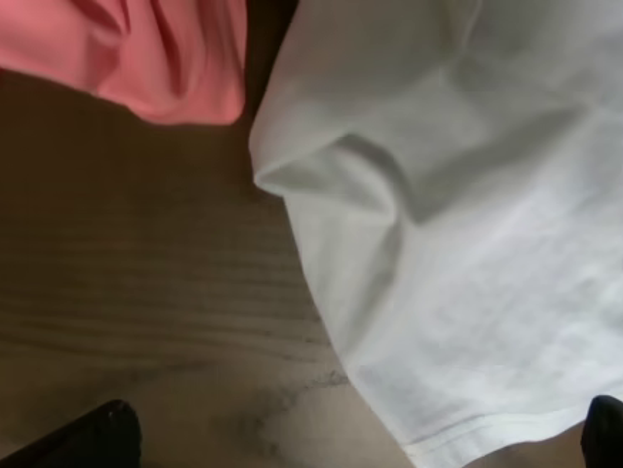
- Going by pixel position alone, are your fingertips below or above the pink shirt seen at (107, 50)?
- below
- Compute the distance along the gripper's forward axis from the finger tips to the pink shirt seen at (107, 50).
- ~3.4 inches
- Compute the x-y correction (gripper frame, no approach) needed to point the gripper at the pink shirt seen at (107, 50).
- 3.0 inches to the left; 2.6 inches up
